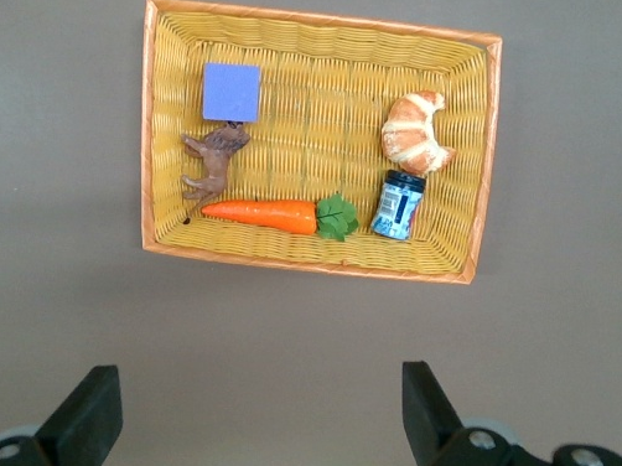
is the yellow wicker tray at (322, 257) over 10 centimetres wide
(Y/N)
Y.
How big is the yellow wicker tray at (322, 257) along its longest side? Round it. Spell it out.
Thirty-nine centimetres.
